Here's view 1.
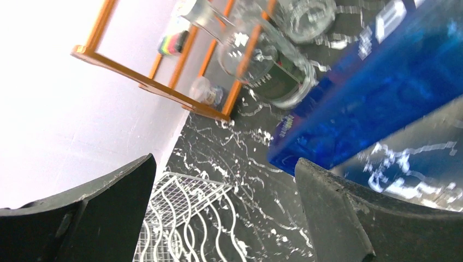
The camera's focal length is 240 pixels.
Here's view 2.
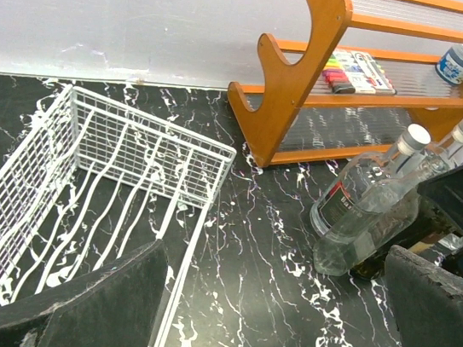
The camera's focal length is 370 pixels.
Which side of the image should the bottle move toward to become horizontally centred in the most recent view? Left
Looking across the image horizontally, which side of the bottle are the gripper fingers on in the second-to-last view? Left
